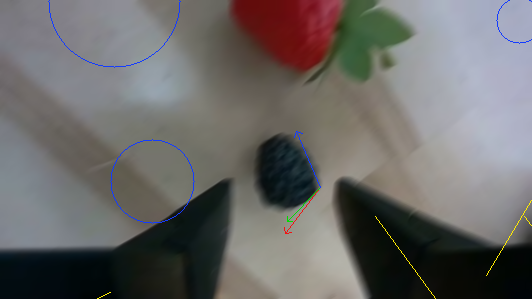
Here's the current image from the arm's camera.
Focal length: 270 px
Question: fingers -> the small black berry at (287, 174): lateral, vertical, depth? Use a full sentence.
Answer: In the end effector's own frame, reaching the small black berry at (287, 174) takes a move of 2 millimeters to the left, 13 millimeters up and 8 millimeters back.

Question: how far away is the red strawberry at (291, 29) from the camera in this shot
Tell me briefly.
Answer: The red strawberry at (291, 29) sits 75 millimeters from the camera.

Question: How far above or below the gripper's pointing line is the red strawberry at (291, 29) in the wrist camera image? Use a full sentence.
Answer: On the wrist cam picture, the red strawberry at (291, 29) is away from where the fingers aim, vertically, by 60 millimeters up.

